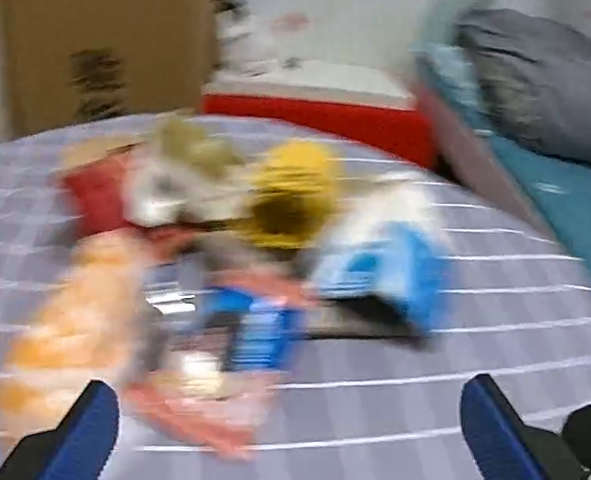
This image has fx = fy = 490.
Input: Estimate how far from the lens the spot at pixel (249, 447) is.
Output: about 207 millimetres
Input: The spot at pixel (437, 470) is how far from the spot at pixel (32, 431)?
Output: about 184 millimetres
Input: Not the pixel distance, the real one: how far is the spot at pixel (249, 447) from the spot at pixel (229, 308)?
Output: about 70 millimetres
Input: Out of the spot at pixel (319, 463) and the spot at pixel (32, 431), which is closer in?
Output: the spot at pixel (32, 431)
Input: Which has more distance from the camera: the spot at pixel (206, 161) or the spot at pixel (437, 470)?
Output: the spot at pixel (206, 161)
